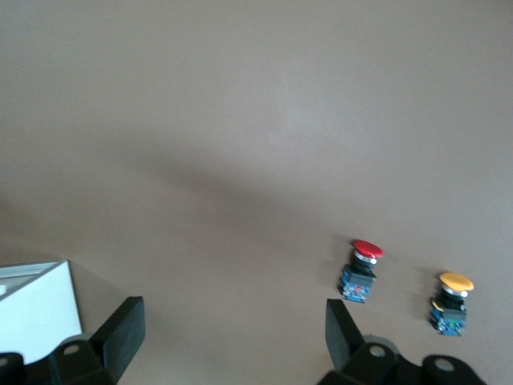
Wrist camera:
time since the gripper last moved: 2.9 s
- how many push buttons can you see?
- two
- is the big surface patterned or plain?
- it's plain, with just some soft shadows across it.
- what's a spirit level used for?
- it's used to check whether a surface is perfectly horizontal or vertical.
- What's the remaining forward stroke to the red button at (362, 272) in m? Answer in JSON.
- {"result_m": 0.240}
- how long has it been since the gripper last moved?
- 2.9 s
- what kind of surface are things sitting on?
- a plain greyish-beige surface
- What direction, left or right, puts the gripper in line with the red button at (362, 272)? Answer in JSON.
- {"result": "right"}
